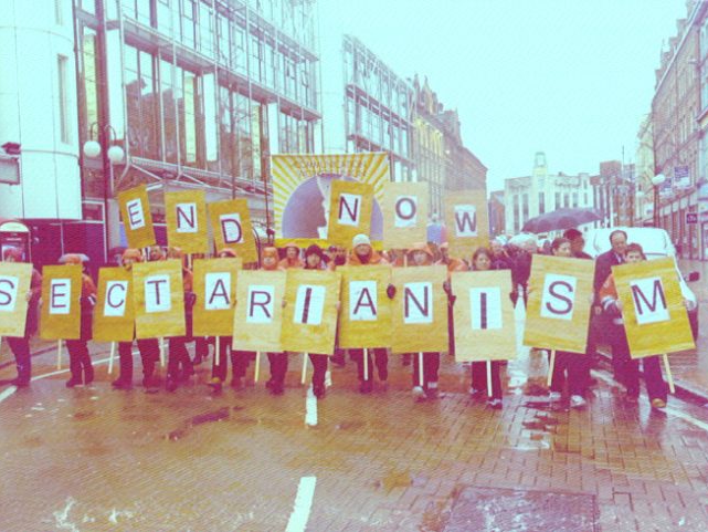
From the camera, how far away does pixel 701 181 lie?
39416 millimetres

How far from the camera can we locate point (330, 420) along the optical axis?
23.7 feet

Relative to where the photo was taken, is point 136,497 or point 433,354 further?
point 433,354

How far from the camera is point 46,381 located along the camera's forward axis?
1008 cm

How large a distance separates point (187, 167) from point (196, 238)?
17.2 meters

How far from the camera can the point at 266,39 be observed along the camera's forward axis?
33029 mm

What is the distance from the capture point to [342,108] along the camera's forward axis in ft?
146

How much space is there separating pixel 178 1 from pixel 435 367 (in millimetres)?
21983

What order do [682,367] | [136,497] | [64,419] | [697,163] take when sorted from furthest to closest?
[697,163] → [682,367] → [64,419] → [136,497]

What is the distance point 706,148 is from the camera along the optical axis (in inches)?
1562

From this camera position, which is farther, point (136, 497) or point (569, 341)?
point (569, 341)

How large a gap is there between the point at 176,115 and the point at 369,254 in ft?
64.2

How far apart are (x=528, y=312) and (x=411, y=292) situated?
53.3 inches

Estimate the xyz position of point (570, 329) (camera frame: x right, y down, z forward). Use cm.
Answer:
(230, 67, 760)

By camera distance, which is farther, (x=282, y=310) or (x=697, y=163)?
(x=697, y=163)

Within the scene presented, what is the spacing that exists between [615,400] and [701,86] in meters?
40.9

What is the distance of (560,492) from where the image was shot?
195 inches

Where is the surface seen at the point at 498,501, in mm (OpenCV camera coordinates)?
(974, 1584, 4809)

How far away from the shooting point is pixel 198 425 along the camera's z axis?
282 inches

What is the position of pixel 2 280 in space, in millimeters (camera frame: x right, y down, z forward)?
(-4924, 201, 9950)

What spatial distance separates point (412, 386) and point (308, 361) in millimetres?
3121

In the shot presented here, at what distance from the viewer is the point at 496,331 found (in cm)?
775

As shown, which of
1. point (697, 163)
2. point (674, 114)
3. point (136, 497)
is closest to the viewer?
point (136, 497)
